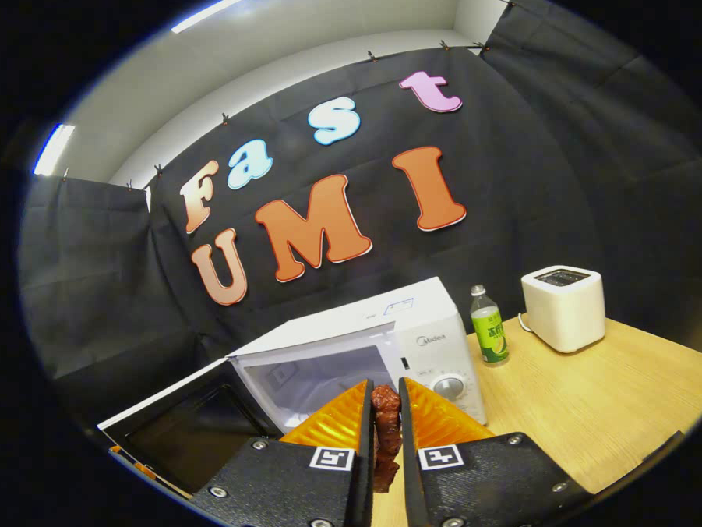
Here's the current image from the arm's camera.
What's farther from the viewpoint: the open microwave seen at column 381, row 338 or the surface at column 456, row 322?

the open microwave seen at column 381, row 338

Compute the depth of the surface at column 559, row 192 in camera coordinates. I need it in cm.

about 56.0 centimetres

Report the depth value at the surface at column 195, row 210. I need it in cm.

about 91.4 centimetres

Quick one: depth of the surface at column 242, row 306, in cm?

about 87.5 centimetres

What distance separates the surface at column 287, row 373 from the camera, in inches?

about 19.8 inches

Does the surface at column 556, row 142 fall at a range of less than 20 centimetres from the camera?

no

